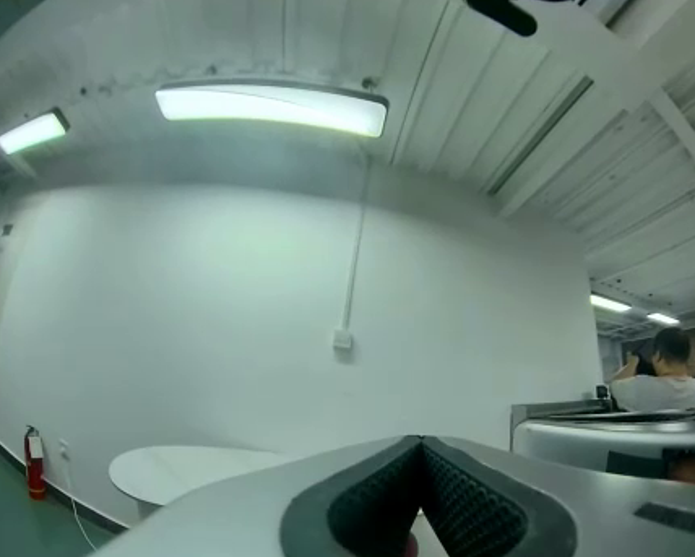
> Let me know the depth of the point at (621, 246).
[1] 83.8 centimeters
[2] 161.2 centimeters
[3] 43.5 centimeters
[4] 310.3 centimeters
2
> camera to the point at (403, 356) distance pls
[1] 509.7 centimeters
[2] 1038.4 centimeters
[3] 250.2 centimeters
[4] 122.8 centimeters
4
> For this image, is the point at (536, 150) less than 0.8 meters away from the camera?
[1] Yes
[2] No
2
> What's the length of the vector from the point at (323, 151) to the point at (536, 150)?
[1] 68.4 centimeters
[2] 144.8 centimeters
2
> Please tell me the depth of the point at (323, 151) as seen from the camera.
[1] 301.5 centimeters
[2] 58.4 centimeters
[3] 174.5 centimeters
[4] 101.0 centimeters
3
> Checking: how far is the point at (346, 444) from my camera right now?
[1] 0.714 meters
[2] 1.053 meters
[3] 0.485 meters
2
